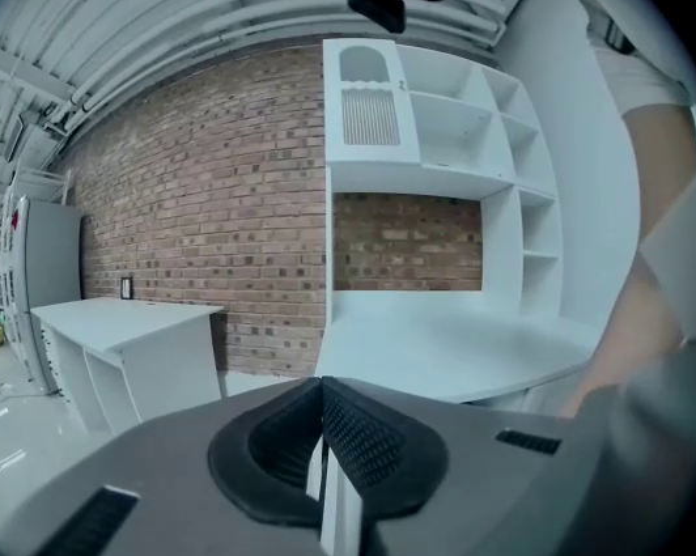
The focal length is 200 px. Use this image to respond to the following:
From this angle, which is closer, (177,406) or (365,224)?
(177,406)

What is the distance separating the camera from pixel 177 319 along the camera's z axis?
579 mm

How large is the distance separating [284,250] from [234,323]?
46.3cm

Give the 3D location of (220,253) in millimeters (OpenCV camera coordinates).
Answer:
(-645, -134, 876)

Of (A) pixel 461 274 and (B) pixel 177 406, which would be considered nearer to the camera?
(B) pixel 177 406

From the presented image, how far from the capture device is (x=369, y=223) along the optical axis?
0.911m

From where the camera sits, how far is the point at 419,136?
833mm

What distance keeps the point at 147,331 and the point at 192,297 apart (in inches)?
20.17

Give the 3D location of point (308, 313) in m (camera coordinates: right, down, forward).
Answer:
(-0.190, 0.170, 0.921)

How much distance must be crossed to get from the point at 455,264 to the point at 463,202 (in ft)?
1.074

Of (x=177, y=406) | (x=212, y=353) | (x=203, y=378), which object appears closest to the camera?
(x=177, y=406)

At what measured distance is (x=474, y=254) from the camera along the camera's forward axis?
950mm

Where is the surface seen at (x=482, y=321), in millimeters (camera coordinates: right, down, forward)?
(527, 162, 698)

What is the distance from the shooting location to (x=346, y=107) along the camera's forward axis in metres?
0.564

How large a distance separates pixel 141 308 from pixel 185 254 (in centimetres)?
37.0

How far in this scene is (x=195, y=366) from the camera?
0.633m

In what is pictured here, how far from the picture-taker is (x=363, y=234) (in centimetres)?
91.3

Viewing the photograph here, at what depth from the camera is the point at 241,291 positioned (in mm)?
892

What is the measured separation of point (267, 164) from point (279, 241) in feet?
1.349

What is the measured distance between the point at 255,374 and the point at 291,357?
0.236 m

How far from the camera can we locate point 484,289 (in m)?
0.856

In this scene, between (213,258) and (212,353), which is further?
(213,258)

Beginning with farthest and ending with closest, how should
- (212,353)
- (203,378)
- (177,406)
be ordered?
(212,353)
(203,378)
(177,406)
